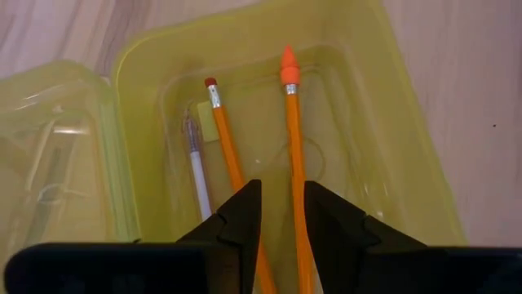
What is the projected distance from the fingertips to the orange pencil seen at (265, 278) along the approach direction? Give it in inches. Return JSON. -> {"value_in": 0.4}
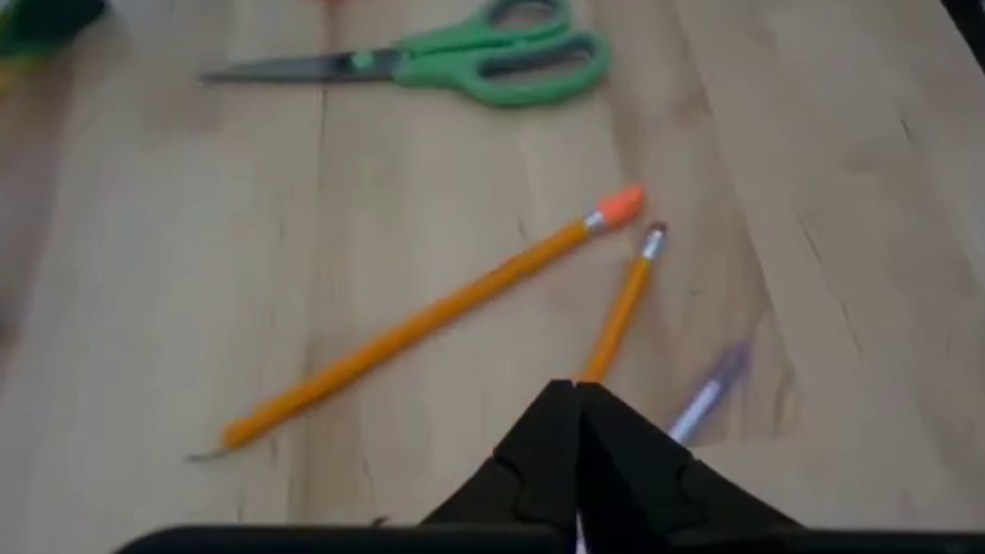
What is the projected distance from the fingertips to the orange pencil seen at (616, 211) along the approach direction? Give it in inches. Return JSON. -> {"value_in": 6.2}
